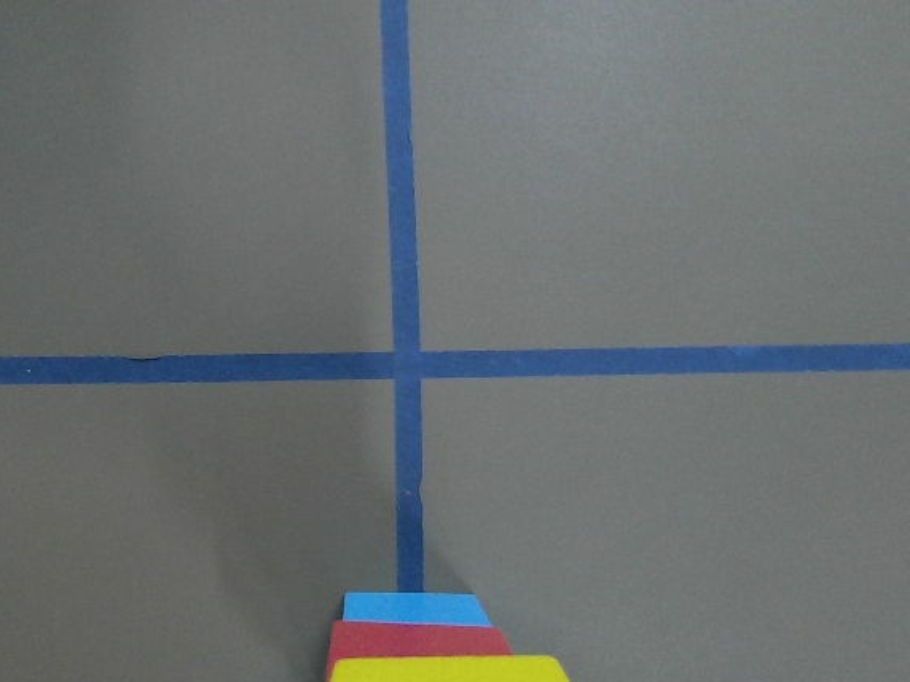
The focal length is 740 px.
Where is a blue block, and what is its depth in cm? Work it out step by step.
Pixel: (443, 609)
Edges: (345, 609), (483, 609)
Span in pixels = 483 - 345 = 138 px
Real span: about 4.8 cm
Depth = focal length * real span / span in pixels = 740 * 4.8 / 138 = 25.7 cm
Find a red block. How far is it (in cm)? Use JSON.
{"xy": [356, 638], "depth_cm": 21.8}
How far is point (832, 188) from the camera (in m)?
0.279
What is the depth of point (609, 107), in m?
0.276
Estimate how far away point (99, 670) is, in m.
0.272
